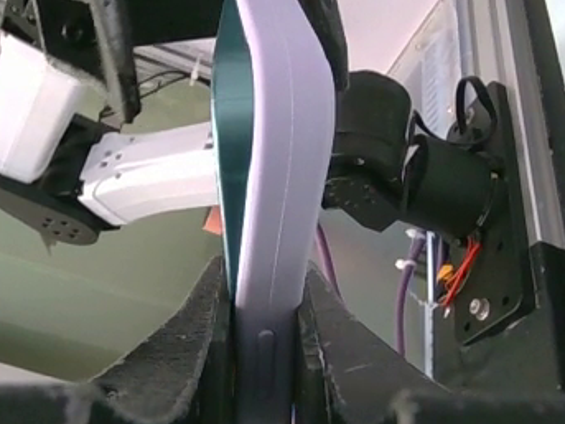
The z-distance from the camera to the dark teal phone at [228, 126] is 10 centimetres.
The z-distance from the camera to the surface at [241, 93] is 10 centimetres.
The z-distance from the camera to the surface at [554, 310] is 36 centimetres.
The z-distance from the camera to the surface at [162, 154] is 48 centimetres.
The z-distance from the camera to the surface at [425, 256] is 53 centimetres.
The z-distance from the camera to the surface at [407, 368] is 9 centimetres.
